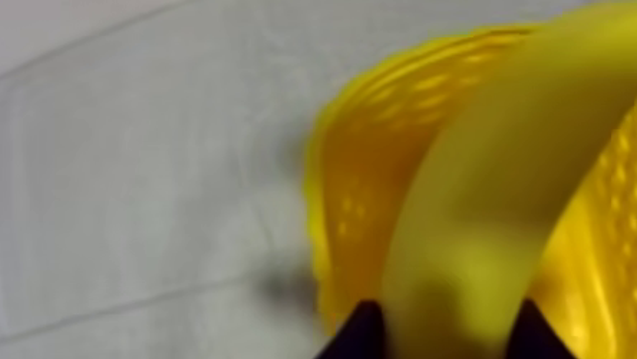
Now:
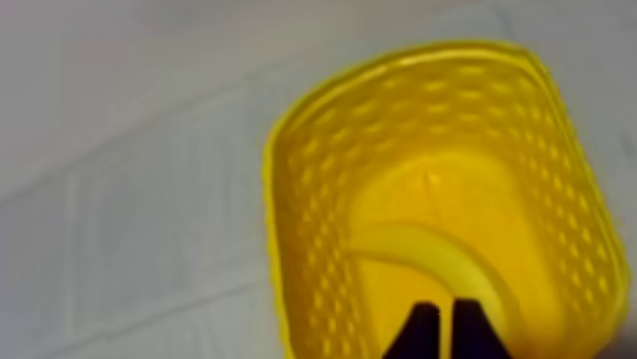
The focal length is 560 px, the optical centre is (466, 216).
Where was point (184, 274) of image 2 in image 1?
[148, 257]
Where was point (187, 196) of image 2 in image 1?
[144, 144]
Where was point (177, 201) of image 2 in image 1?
[130, 151]
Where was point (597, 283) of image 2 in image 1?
out of view
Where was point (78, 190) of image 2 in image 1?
out of view
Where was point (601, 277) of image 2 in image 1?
out of view
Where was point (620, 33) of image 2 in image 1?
out of view
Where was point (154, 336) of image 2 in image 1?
[115, 336]
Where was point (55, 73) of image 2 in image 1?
out of view
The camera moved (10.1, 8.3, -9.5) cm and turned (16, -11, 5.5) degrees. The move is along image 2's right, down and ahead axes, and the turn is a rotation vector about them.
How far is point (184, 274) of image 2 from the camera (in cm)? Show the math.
In image 1: (148, 257)
Lens distortion: too large to triangulate
Estimated depth ≈ 41.7 cm
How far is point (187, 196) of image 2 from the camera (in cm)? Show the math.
In image 1: (144, 144)
Lens distortion: too large to triangulate
Estimated depth ≈ 44.8 cm
